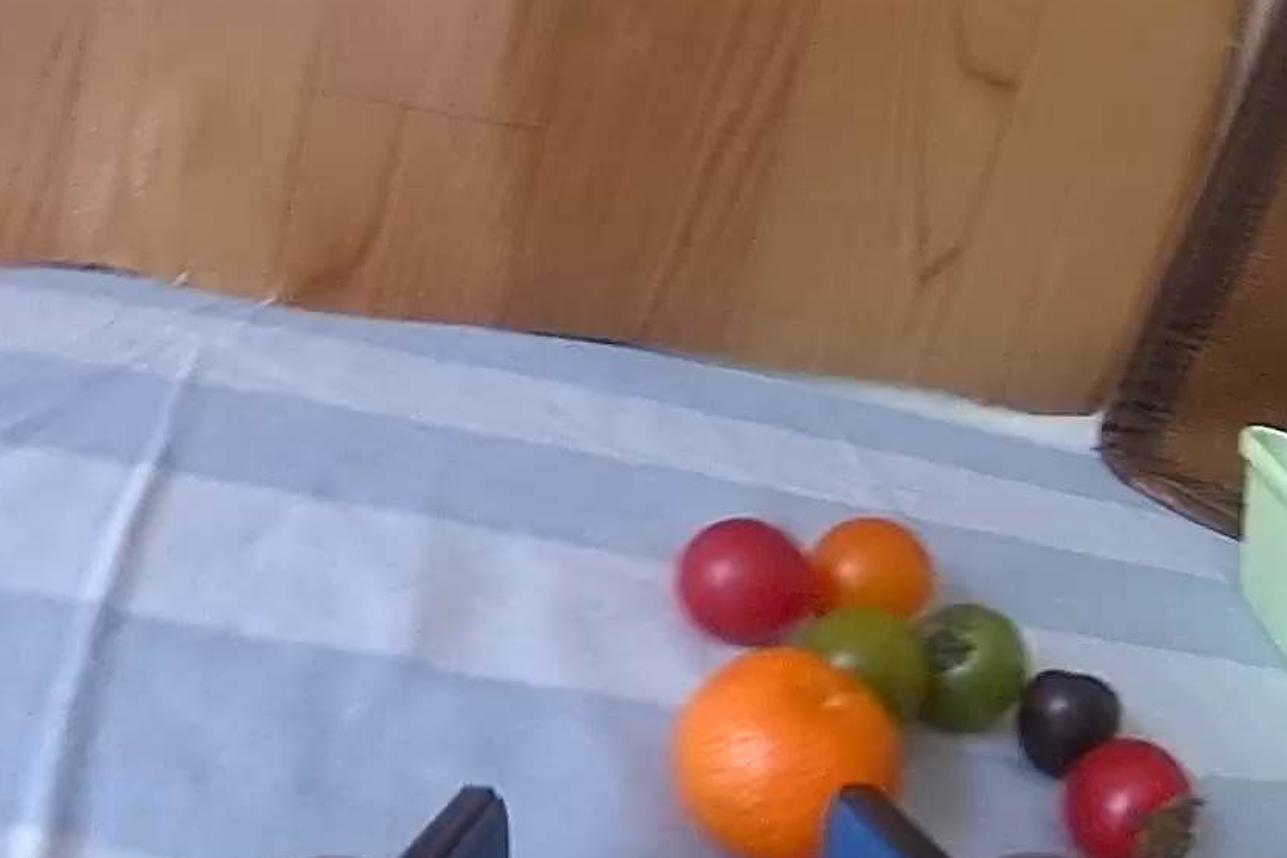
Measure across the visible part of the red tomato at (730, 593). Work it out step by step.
Actual size ≈ 3.0 cm
Opposite edges: (692, 626), (795, 540)
Size in the image = √((795 − 692)² + (626 − 540)²) = 134 px
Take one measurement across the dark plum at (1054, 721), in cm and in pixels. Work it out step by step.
Actual size ≈ 2.4 cm
Opposite edges: (1020, 748), (1105, 683)
Size in the image = √((1105 − 1020)² + (748 − 683)²) = 107 px
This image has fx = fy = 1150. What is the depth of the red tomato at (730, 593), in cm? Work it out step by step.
Distance = focal length × actual size / size in the image = 1150 × 3.0 / 134 = 25.7 cm
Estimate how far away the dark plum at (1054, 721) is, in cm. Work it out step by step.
Distance = focal length × actual size / size in the image = 1150 × 2.4 / 107 = 25.8 cm
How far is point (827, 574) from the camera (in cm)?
27.4
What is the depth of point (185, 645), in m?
0.209
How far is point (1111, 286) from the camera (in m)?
0.469
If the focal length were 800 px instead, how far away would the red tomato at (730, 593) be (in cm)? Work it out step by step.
Distance = focal length × actual size / size in the image = 800 × 3.0 / 134 = 17.9 cm
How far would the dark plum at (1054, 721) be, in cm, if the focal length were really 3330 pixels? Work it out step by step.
Distance = focal length × actual size / size in the image = 3330 × 2.4 / 107 = 74.7 cm
